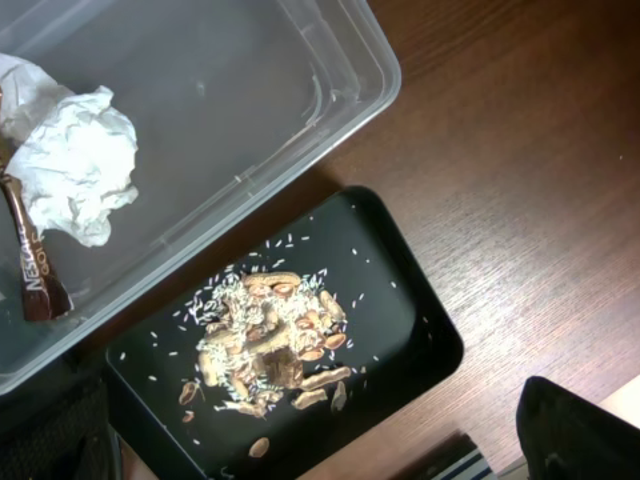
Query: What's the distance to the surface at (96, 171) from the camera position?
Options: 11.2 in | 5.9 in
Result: 11.2 in
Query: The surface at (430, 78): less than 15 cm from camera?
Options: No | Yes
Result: No
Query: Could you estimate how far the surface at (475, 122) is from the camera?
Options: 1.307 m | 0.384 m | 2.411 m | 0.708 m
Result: 0.384 m
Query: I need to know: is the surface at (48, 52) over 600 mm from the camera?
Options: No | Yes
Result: No
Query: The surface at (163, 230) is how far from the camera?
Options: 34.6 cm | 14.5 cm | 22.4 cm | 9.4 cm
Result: 34.6 cm
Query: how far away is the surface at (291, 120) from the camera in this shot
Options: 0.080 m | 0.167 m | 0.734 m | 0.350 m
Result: 0.350 m
